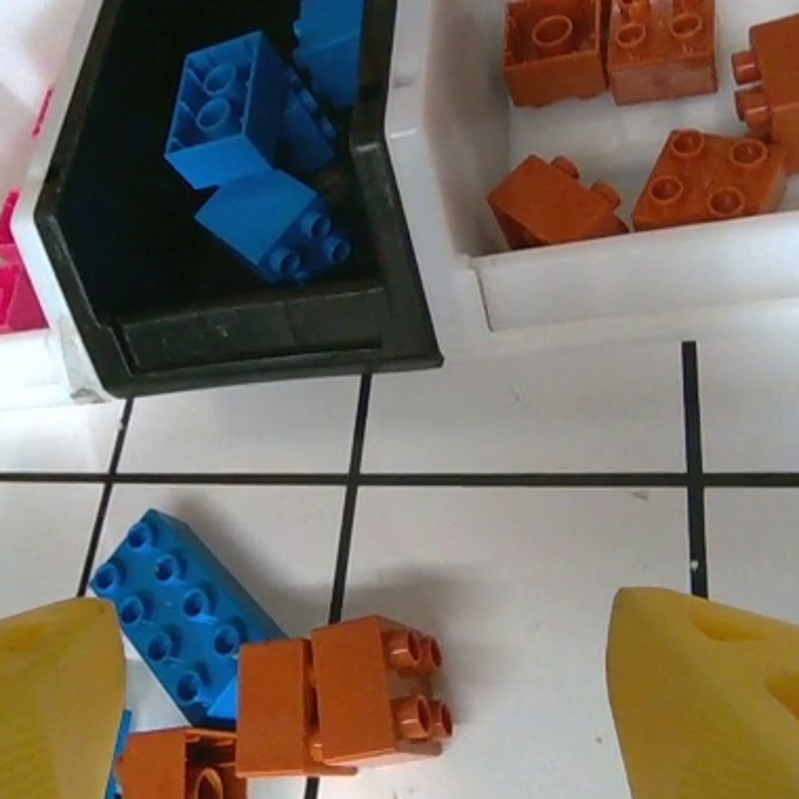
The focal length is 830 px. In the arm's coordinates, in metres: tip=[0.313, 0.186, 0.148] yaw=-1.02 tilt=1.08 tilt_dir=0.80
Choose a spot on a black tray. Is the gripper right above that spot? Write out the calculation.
Black tray: pixel (238, 335)
Spot straight below the gripper: (608, 748)
Offset right in the picture ~ -0.084 m
Offset up in the picture ~ 0.116 m
Picture right, in the arm's axes = (cos(yaw), sin(yaw)) = (cos(-1.02), sin(-1.02)) = (0.523, -0.852)
Picture up, in the arm's axes = (-sin(yaw), cos(yaw)) = (0.852, 0.523)
Move = offset right * picture right + offset up * picture up = -0.084 * (0.523, -0.852) + 0.116 * (0.852, 0.523) = (0.055, 0.132) m
Target = tip + move = (0.313, 0.186) + (0.055, 0.132) = (0.368, 0.318) m
Distance to move = sqrt(0.055**2 + 0.132**2) = 0.143 m
Lined up (within 0.02 m)? 0.143 >= 0.02, so no
